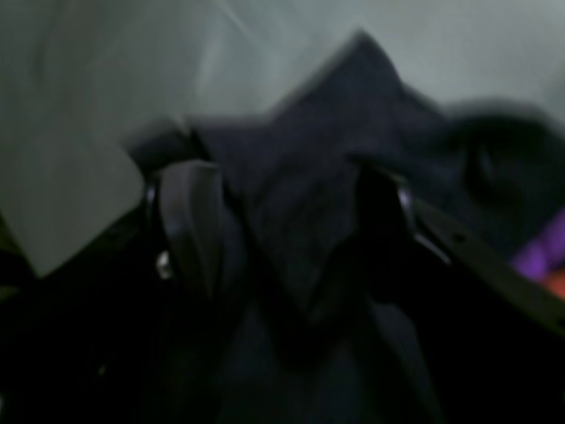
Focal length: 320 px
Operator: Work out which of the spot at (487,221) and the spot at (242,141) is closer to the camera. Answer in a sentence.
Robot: That's the spot at (487,221).
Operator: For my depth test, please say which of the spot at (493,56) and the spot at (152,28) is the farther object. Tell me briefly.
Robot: Farther: the spot at (152,28)
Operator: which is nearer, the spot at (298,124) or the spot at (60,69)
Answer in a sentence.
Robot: The spot at (298,124) is nearer.
